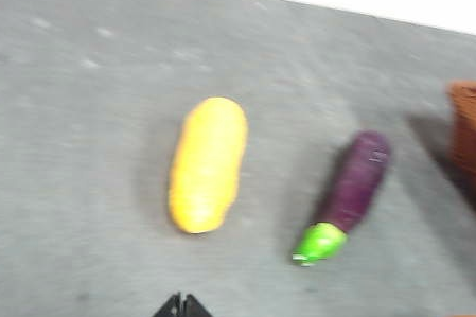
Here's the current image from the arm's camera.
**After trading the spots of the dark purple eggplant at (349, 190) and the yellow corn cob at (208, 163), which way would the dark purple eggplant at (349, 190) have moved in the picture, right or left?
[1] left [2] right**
1

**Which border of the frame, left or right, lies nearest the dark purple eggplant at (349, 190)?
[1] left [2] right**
2

